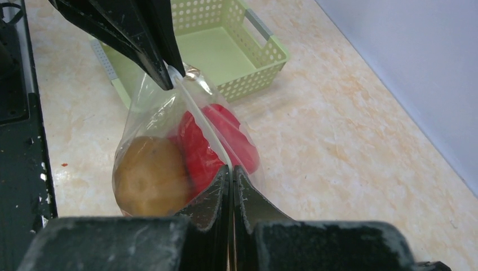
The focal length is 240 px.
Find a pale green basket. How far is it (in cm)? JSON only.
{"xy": [241, 62], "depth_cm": 51.7}
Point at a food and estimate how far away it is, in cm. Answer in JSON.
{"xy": [150, 175], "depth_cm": 20.0}
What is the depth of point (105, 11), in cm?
11.2
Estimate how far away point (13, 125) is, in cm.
34.6
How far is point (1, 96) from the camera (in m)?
0.357
